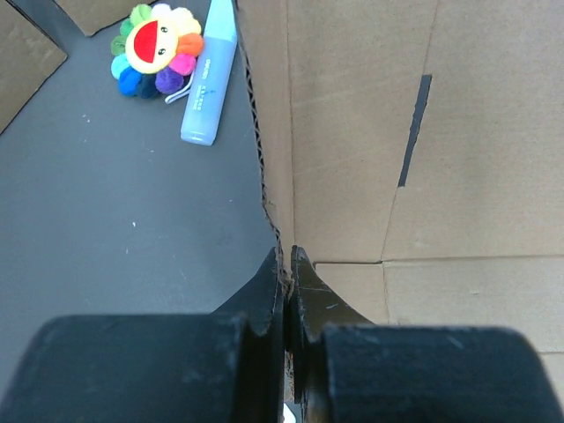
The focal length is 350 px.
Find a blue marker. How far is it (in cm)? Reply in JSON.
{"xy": [200, 122], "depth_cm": 22.8}
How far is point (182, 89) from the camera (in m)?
0.23
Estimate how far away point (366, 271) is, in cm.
21.6
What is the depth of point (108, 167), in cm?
23.9
